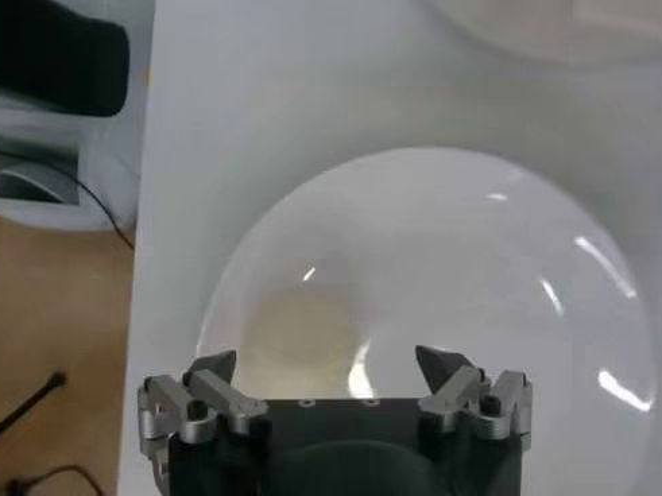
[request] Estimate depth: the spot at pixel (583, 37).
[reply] 12.5 inches
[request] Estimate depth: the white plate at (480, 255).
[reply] 12.4 inches
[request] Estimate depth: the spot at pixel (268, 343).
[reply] 12.1 inches
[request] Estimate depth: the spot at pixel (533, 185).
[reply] 11.7 inches
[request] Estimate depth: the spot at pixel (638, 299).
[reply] 11.8 inches
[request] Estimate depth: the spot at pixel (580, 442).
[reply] 12.6 inches
